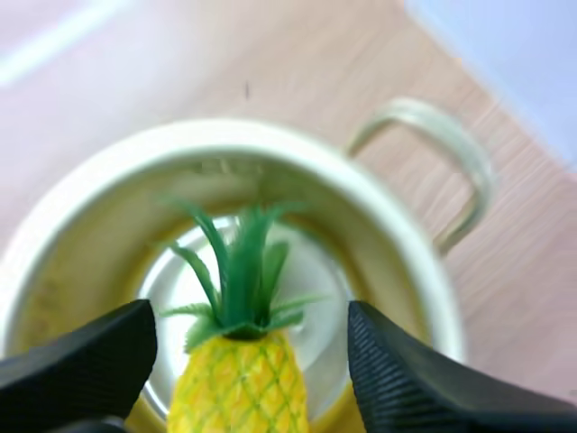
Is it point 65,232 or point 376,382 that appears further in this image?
point 65,232

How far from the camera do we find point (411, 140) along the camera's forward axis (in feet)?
0.712

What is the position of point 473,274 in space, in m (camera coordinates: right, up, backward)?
(0.106, -0.032, -0.202)

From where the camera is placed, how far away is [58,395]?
2.72 inches

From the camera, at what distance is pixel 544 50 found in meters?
0.220

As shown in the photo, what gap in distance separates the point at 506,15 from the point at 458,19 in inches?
1.26

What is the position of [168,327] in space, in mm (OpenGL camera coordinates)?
(-67, -59, -191)

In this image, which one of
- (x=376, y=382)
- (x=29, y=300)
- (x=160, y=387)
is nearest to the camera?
(x=376, y=382)

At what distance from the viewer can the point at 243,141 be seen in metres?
0.135

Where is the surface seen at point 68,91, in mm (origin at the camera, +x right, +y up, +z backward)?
(-143, 83, -222)

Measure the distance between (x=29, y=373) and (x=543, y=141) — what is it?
0.264 meters

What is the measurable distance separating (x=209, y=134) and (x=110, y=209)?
5.4 centimetres

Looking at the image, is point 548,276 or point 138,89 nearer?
point 548,276

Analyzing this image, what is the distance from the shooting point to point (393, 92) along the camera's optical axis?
223 mm

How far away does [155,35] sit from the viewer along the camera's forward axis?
23.0 centimetres

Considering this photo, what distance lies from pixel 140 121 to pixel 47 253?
0.376 feet

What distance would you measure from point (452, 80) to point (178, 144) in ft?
0.599

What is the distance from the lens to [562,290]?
0.656 feet

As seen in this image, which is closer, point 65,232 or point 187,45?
point 65,232

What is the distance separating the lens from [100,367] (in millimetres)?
83

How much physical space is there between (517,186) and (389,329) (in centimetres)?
17.3

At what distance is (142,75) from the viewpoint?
0.225 m

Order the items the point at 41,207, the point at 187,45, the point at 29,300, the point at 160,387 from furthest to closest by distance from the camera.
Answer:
the point at 187,45, the point at 41,207, the point at 160,387, the point at 29,300
